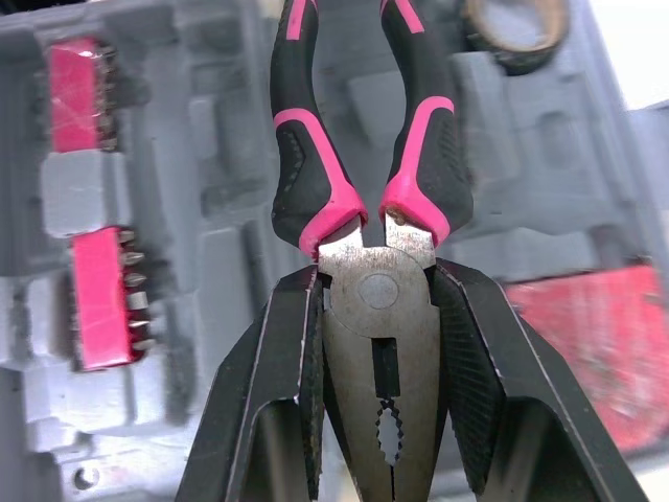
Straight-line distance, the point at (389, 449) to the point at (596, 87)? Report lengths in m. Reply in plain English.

I'd say 0.158 m.

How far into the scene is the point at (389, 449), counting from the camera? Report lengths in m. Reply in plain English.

That's 0.077 m.

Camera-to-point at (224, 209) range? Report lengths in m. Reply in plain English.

Roughly 0.151 m from the viewpoint.

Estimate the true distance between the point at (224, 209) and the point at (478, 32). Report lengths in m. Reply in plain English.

Around 0.121 m.

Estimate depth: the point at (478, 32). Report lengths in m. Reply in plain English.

Its depth is about 0.161 m.

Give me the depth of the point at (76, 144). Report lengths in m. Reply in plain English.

It's 0.148 m away.

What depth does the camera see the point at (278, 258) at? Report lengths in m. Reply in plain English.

Roughly 0.146 m from the viewpoint.

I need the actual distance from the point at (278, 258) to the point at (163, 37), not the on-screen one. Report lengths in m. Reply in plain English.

It comes to 0.101 m.

